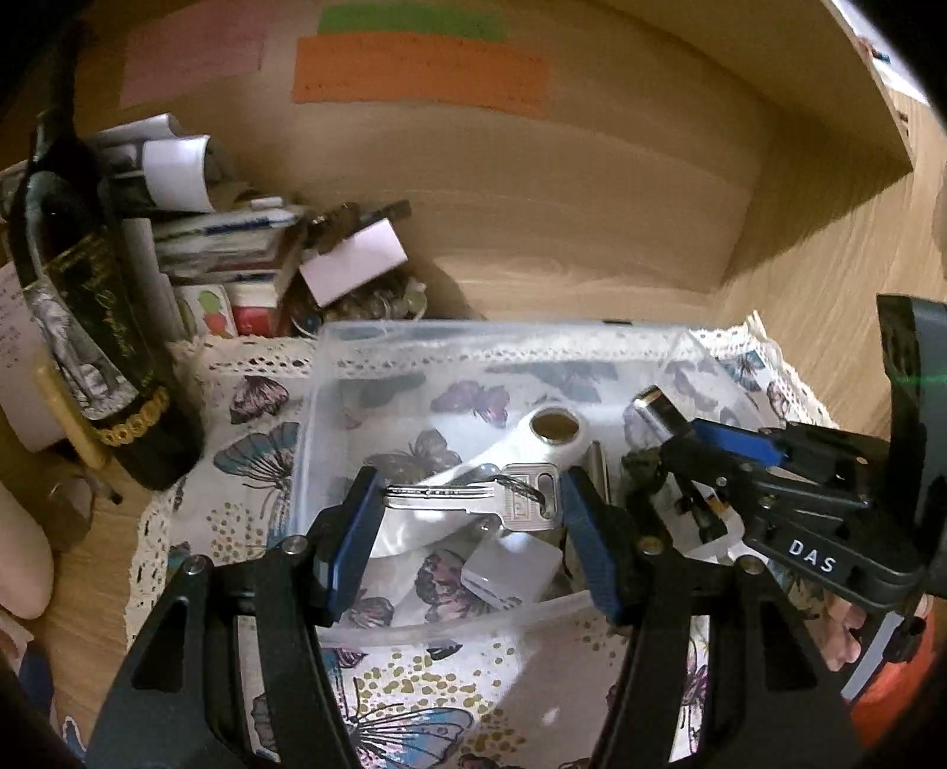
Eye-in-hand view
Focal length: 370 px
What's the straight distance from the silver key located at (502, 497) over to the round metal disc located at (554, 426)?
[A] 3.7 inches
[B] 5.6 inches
[A] 3.7 inches
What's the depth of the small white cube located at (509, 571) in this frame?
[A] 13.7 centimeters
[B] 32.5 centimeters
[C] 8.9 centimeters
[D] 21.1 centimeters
[A] 13.7 centimeters
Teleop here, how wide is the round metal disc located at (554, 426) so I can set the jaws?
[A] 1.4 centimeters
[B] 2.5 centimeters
[B] 2.5 centimeters
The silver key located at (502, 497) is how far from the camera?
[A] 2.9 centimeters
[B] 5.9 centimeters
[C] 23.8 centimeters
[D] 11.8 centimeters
[D] 11.8 centimeters
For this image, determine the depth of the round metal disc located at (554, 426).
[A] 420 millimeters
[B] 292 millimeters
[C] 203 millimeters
[C] 203 millimeters
